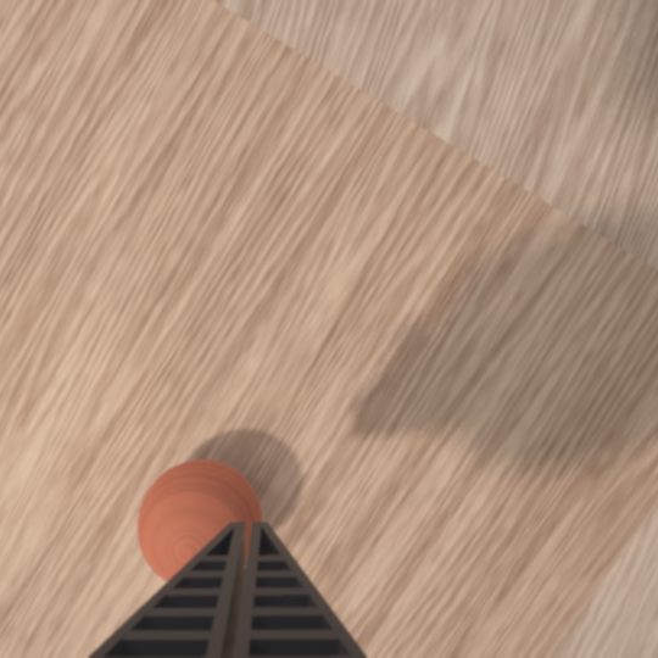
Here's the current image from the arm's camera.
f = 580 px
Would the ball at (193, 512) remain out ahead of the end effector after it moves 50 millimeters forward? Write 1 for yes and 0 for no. 0
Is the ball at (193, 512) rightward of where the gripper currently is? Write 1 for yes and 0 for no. 0
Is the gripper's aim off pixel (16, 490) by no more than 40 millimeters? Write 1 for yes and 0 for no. 0
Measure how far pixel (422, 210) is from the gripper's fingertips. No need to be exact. 128 millimeters.
